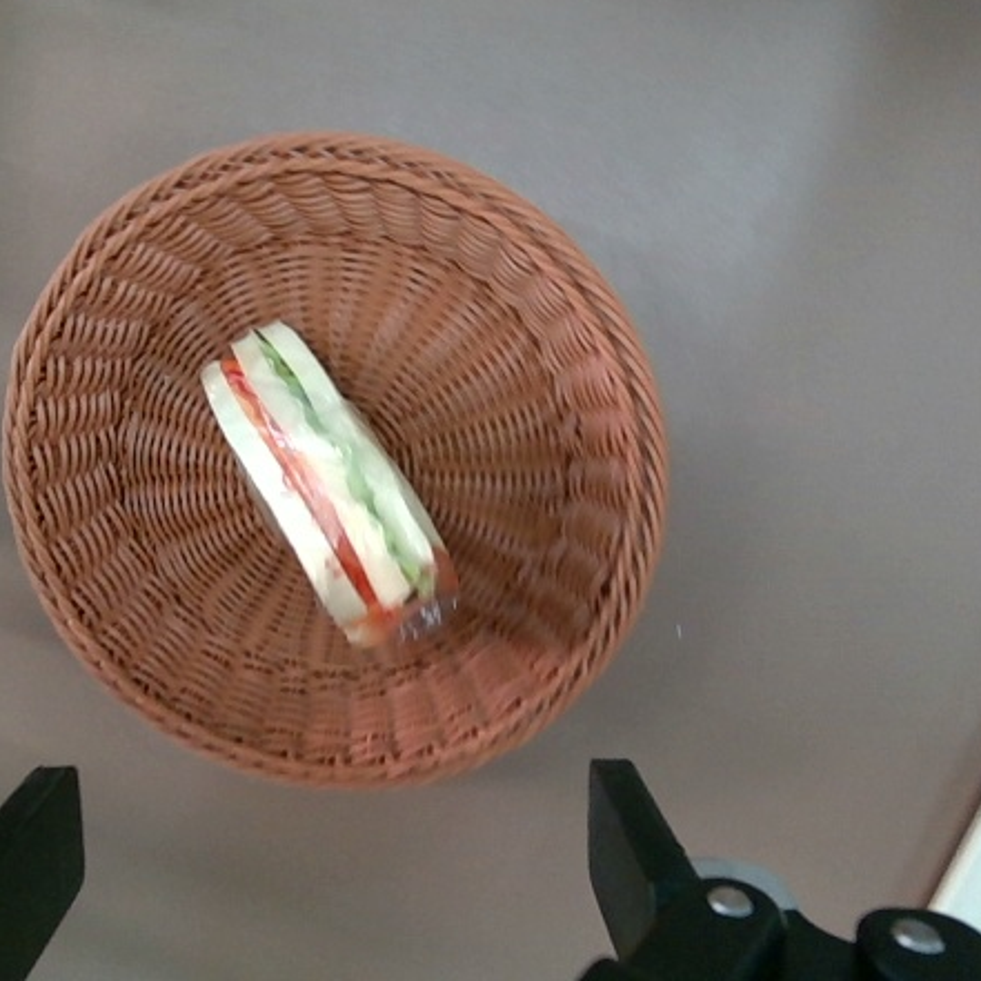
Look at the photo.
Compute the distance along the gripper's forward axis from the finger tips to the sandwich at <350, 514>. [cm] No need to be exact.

Approx. 17 centimetres.

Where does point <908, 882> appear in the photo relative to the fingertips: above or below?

Below.

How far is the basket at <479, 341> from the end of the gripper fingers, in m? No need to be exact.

Approx. 0.27 metres.

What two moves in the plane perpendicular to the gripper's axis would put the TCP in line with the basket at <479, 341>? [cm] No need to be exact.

Right by 5 centimetres / up by 7 centimetres.

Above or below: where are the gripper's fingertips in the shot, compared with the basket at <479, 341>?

Below.

